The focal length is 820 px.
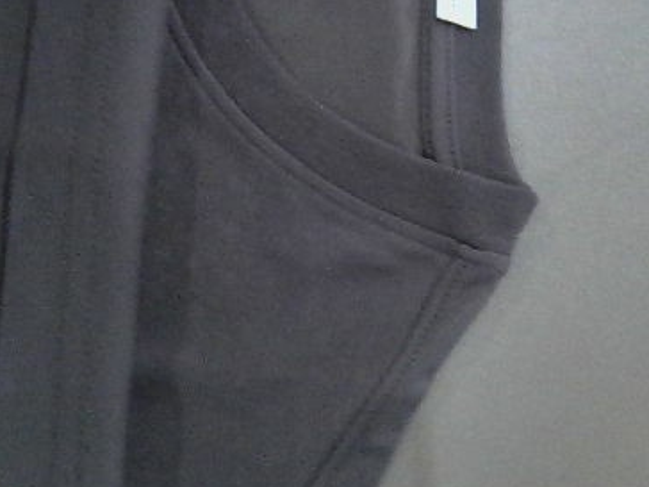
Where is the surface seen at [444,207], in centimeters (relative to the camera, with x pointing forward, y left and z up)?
(21.6, -3.1, 0.9)

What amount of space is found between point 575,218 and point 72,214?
13.3 cm

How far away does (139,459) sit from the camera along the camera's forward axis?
0.20 m

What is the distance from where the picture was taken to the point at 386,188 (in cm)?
21.5

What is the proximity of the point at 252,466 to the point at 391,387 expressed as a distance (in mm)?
40

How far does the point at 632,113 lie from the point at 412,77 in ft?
0.21

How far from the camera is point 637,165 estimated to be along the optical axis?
0.23 m

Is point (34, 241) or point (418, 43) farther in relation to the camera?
point (418, 43)

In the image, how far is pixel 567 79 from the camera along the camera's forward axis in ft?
0.76

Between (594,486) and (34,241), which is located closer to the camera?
(34,241)

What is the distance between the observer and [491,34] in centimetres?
22.8

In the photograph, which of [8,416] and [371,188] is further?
[371,188]

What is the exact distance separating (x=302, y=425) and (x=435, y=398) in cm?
3.6

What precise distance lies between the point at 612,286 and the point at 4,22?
17.3cm

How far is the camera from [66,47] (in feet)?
0.67

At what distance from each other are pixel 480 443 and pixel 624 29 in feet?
0.41

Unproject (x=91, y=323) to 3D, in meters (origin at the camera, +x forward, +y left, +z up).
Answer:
(0.197, 0.056, -0.019)

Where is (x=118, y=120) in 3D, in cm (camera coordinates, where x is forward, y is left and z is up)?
(20.5, 5.1, 3.1)

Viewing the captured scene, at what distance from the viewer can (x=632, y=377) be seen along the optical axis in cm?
22.4

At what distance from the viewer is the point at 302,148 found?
0.697ft

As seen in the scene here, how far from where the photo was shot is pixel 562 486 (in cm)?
21.6
